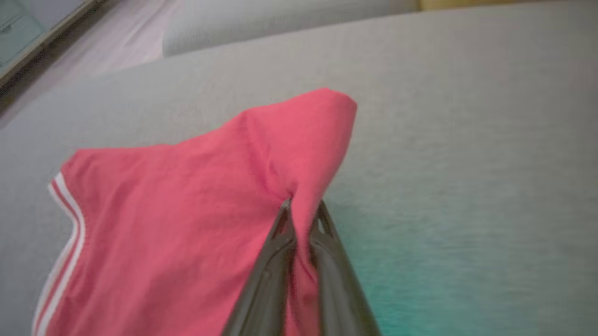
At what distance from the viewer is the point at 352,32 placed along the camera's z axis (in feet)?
0.86

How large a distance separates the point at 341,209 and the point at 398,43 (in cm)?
19.5

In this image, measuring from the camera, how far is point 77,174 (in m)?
0.17

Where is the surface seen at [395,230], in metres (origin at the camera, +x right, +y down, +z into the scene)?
(0.056, 0.025, 0.133)

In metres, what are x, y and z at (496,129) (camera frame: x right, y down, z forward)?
(0.133, -0.039, 0.152)

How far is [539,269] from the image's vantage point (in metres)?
0.11

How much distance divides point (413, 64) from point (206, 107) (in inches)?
7.88

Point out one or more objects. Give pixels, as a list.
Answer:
- fabric (210, 210)

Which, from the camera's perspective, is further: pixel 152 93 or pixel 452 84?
pixel 152 93

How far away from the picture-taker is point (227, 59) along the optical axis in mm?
288

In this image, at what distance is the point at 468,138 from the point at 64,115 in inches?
19.10

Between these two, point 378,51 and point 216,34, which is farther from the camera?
point 216,34

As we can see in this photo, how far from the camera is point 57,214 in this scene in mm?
203

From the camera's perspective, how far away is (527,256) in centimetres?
11.4

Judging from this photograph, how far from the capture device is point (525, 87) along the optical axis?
16.7 cm

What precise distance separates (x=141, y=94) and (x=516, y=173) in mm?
377

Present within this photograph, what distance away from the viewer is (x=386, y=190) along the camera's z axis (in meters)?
0.15

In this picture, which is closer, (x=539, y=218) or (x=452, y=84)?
(x=539, y=218)
